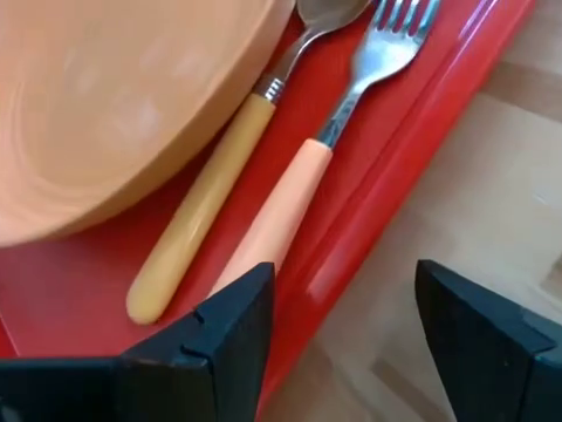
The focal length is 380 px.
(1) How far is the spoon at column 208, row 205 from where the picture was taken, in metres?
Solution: Around 0.147 metres.
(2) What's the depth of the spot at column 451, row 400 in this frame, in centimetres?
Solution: About 8.2 centimetres from the camera.
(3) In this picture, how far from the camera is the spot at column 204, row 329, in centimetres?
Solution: Roughly 6.6 centimetres from the viewpoint.
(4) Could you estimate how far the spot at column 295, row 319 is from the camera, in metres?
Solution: The depth is 0.106 metres.
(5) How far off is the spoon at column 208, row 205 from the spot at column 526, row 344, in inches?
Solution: Somewhere around 4.5 inches.
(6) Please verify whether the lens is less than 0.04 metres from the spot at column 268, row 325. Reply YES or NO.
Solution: NO.
